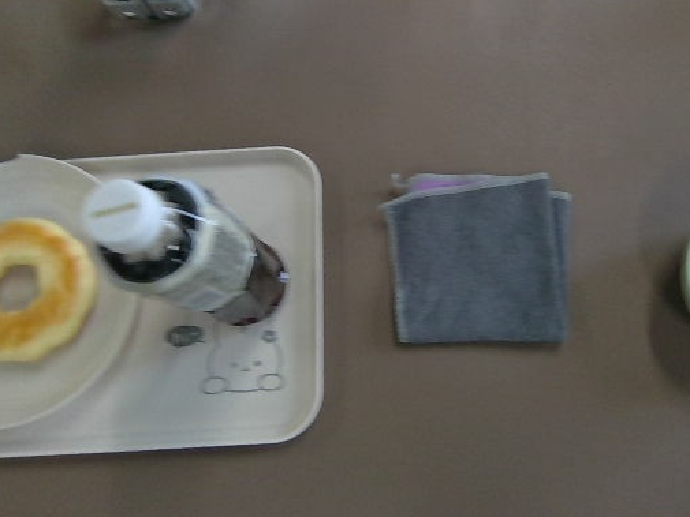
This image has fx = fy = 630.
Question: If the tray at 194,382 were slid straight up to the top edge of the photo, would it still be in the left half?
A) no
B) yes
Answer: B

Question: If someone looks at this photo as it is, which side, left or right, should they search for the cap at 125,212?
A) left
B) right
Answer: A

